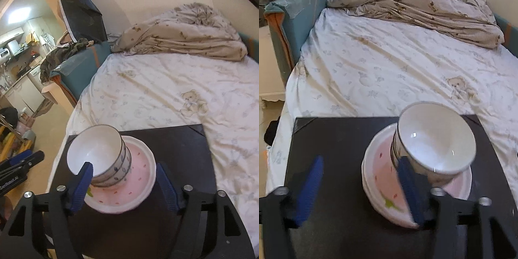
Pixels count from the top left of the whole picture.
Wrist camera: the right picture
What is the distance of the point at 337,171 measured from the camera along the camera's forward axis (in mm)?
290

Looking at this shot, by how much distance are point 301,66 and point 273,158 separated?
0.987 ft

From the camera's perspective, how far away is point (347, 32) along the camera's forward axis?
2.179ft

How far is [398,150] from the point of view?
201mm

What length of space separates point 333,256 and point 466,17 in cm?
126.3

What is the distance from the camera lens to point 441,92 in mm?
492

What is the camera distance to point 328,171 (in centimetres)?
28.7

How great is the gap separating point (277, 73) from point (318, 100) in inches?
21.25

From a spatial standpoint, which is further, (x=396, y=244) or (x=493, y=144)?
(x=493, y=144)

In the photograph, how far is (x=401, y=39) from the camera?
704 mm

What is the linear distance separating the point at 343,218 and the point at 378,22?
3.204 ft

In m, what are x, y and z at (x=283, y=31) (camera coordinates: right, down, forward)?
(-0.291, -0.280, 0.353)

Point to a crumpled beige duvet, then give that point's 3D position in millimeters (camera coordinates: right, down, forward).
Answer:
(415, 1), at (213, -797, 834)

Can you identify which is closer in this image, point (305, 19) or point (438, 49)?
point (305, 19)

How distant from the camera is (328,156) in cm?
30.5

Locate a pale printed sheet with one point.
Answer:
[399,69]

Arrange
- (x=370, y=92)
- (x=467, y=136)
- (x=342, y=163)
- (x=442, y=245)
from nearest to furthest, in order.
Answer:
1. (x=442, y=245)
2. (x=467, y=136)
3. (x=342, y=163)
4. (x=370, y=92)

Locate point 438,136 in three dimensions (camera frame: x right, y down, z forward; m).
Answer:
(0.067, 0.010, 0.215)

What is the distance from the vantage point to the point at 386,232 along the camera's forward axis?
241 mm
